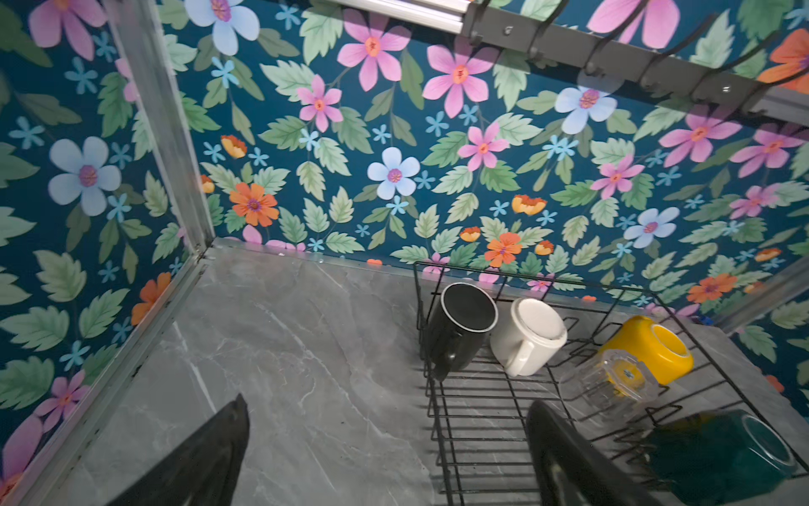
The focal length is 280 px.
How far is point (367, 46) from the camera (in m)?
0.38
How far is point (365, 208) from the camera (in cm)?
53.0
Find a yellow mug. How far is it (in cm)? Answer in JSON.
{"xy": [641, 338], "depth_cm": 40.7}
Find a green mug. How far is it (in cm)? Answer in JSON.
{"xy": [723, 459], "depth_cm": 31.4}
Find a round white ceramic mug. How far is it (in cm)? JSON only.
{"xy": [529, 334], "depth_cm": 39.1}
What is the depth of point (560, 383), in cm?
44.0
